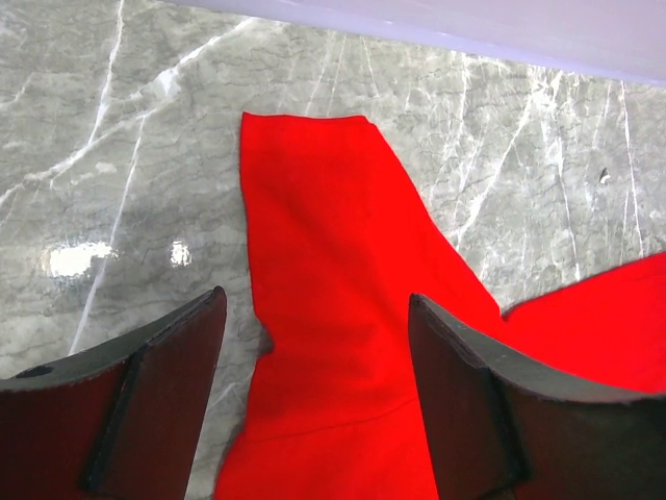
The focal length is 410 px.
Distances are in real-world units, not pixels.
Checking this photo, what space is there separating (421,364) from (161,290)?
0.149m

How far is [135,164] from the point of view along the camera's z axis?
0.689ft

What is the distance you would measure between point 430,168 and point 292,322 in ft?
0.473

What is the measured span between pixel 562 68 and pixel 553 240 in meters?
0.147

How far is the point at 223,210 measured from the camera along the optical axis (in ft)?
0.751

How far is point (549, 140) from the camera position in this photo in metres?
0.339

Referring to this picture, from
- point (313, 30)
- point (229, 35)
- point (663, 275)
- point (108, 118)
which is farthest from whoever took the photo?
point (663, 275)

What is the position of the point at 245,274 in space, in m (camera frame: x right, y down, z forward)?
(-0.050, 0.013, 0.235)

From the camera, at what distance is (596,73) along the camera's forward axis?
14.26 inches

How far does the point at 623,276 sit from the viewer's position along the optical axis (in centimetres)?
38.1

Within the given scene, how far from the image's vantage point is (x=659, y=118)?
40.4 cm

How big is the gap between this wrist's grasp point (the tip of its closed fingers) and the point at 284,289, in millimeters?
97

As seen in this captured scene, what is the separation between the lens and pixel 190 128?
0.221 meters

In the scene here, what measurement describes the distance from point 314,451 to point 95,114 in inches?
8.79

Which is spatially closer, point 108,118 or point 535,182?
point 108,118

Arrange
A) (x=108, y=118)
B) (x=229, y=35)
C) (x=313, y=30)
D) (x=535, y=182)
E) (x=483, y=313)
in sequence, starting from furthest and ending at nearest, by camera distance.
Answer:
1. (x=535, y=182)
2. (x=483, y=313)
3. (x=313, y=30)
4. (x=229, y=35)
5. (x=108, y=118)

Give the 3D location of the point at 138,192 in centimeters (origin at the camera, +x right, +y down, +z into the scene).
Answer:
(-10.0, -3.1, 21.1)

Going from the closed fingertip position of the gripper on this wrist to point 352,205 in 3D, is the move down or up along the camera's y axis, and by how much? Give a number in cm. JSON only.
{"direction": "up", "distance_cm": 4.7}

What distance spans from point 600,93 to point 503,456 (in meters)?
0.409

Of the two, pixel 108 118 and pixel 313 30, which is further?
pixel 313 30

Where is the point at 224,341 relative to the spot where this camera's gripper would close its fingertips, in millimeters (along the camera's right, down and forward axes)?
(-55, 32, 81)

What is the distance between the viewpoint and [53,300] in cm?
19.6

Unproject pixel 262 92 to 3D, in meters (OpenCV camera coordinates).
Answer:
(-0.040, -0.094, 0.237)

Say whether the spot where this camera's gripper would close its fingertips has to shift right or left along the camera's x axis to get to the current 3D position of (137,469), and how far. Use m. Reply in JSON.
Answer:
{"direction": "left", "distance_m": 0.035}

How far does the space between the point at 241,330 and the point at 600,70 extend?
0.384m

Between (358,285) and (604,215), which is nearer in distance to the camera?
(358,285)

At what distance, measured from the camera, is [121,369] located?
0.079 meters
